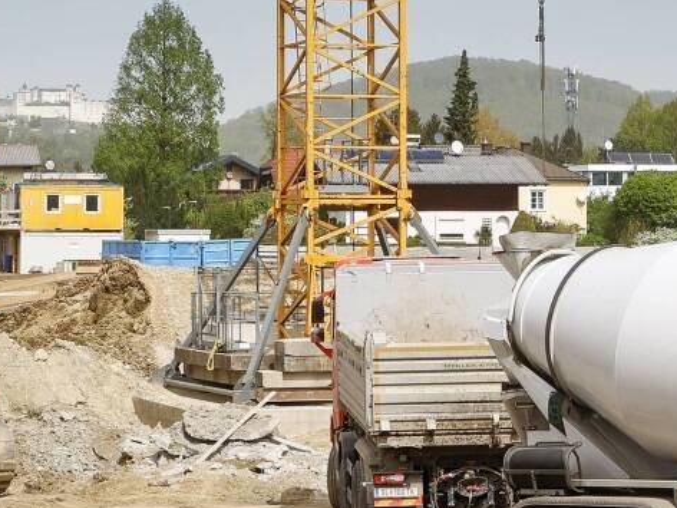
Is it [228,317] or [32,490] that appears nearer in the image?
[32,490]

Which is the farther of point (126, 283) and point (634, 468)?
point (126, 283)

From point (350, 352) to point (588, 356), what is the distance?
5.82 metres

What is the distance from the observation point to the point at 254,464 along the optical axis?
3107 centimetres

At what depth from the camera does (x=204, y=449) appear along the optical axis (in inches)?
1249

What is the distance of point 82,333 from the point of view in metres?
49.6

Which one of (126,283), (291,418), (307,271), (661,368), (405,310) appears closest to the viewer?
(661,368)

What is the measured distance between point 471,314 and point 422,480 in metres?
3.19

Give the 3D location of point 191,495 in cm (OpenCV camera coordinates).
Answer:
(-213, 351, 2811)

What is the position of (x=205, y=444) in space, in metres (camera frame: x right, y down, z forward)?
(-2.18, 3.14, 31.94)

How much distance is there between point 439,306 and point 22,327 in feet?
97.4

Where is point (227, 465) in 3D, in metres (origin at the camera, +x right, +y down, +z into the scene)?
(-1.77, 3.39, 31.00)

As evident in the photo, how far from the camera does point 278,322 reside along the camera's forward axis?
4110 cm

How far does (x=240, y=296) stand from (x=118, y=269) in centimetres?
1047

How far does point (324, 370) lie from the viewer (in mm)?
36524

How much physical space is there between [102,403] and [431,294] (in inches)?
608

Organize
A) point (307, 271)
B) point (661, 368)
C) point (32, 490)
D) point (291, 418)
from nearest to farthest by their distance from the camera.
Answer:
point (661, 368)
point (32, 490)
point (291, 418)
point (307, 271)

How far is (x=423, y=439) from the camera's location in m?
20.0

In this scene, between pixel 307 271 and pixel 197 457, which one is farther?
pixel 307 271

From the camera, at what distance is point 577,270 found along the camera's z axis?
17102 mm

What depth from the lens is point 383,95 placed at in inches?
1650

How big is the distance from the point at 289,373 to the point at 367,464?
1580 centimetres

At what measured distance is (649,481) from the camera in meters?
16.3
